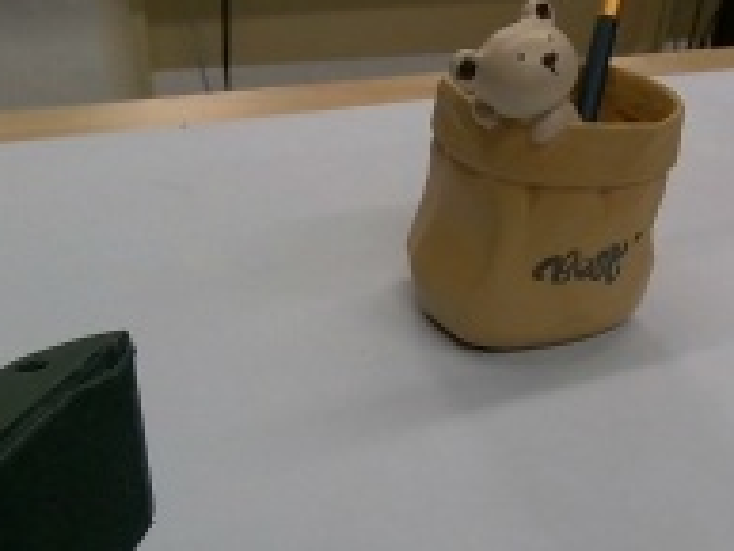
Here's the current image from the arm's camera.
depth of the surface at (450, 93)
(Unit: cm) 24.9 centimetres
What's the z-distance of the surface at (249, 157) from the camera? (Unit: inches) 15.6 inches
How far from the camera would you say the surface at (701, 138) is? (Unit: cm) 44.3 centimetres
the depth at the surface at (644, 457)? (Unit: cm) 22.5 centimetres
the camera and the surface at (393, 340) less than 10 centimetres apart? nope
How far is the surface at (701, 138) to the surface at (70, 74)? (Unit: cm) 249.0 centimetres
